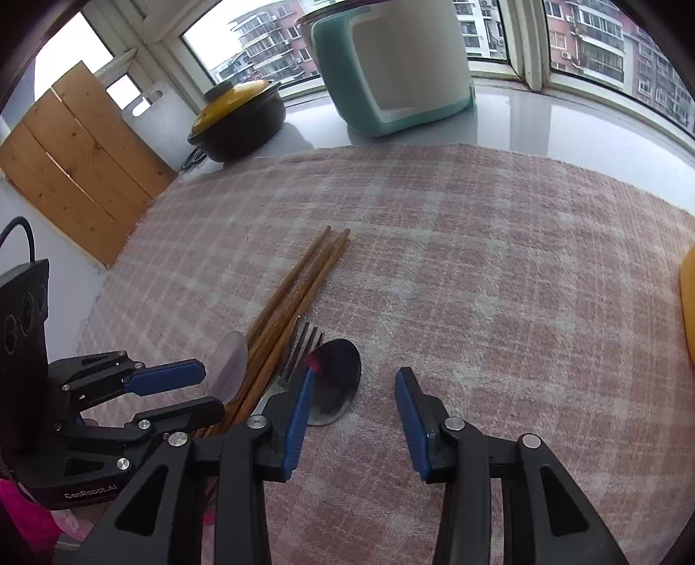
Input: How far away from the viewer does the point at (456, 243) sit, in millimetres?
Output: Roughly 149mm.
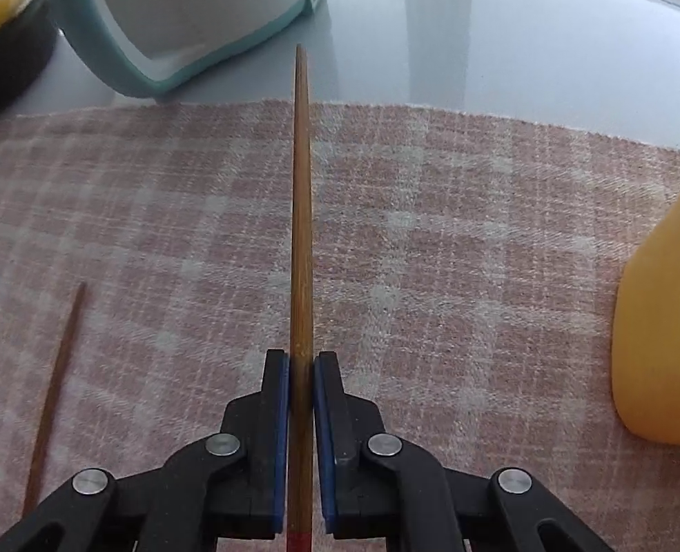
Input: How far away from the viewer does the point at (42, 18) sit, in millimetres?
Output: Roughly 280mm.
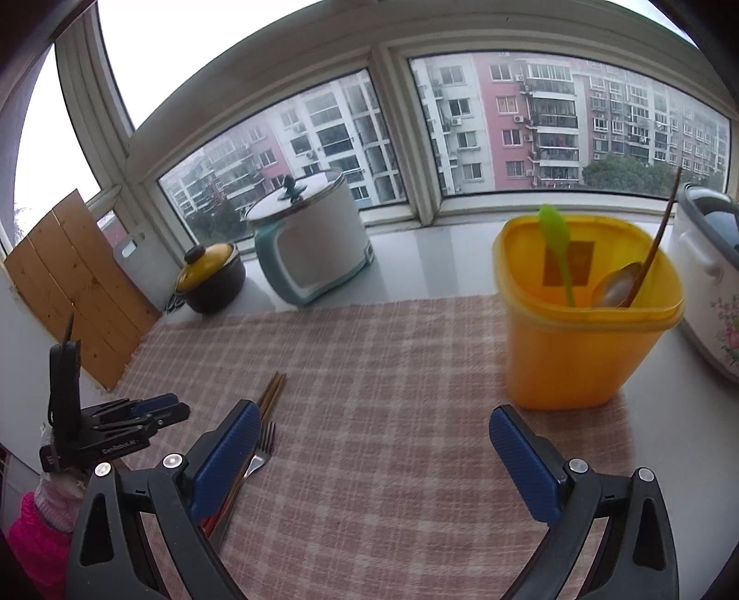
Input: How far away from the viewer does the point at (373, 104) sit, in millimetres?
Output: Roughly 396mm.
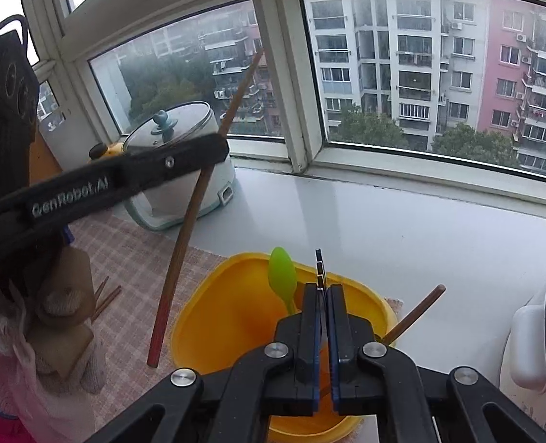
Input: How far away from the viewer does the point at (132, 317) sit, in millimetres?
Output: Roughly 390mm.
